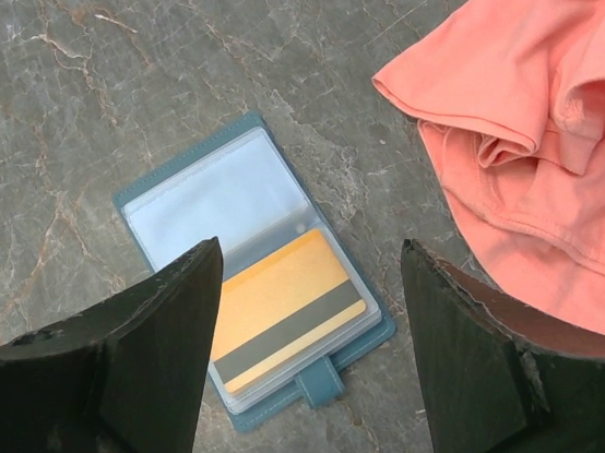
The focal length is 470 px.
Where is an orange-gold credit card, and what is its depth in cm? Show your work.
Pixel: (289, 298)
Edges: (247, 269), (300, 352)
Apparent size = sqrt((300 - 247)^2 + (352 - 269)^2) = 98 px
Physical size: about 5.3 cm
Distance = focal length * physical size / apparent size = 470 * 5.3 / 98 = 25.4 cm
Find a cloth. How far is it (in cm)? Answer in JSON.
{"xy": [589, 87], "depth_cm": 23.1}
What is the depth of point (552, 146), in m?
0.25
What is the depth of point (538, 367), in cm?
5.8
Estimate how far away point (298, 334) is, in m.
0.25
